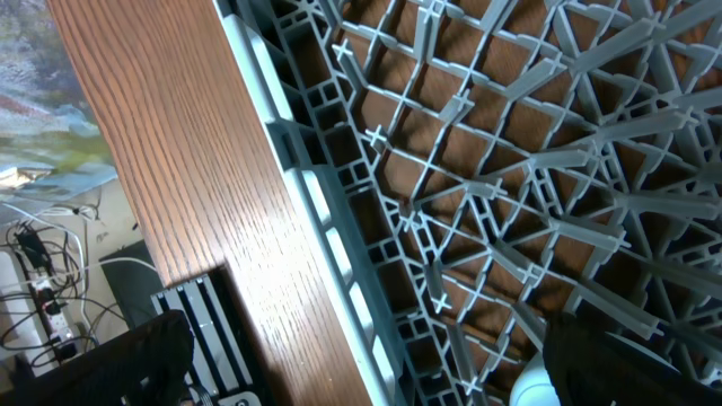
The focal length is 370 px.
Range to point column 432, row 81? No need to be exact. 29 centimetres
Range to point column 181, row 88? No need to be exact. 32 centimetres
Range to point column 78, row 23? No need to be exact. 33 centimetres
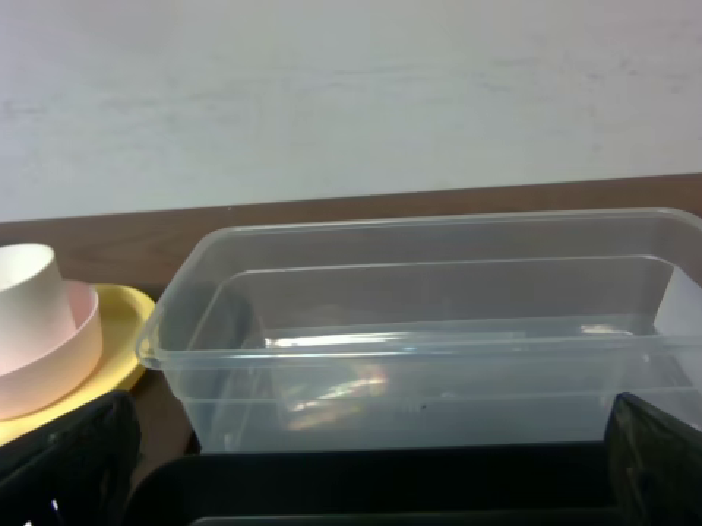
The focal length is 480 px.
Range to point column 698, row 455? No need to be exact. 7 centimetres
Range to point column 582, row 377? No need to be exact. 22 centimetres
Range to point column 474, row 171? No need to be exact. 62 centimetres
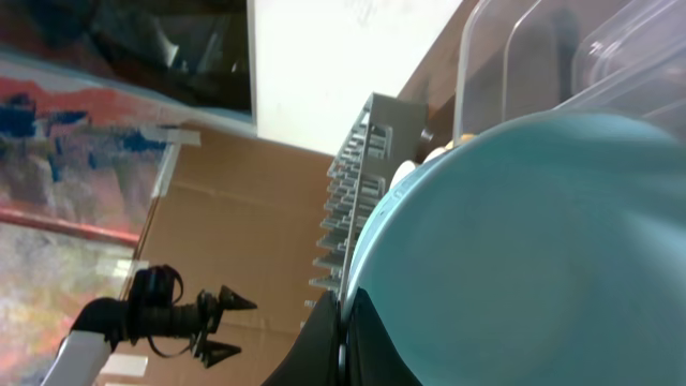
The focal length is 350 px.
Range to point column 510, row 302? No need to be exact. 13 centimetres
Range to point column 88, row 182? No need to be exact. 106 centimetres
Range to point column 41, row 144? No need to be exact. 106 centimetres
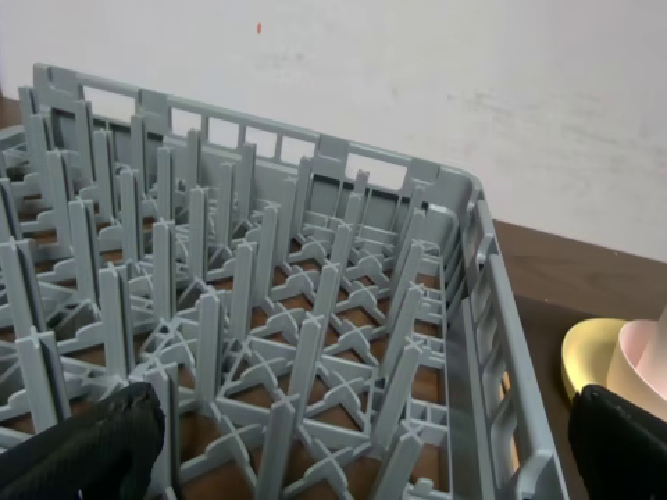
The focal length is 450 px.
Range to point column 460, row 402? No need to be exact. 28 centimetres
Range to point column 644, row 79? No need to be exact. 50 centimetres
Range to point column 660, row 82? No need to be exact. 50 centimetres
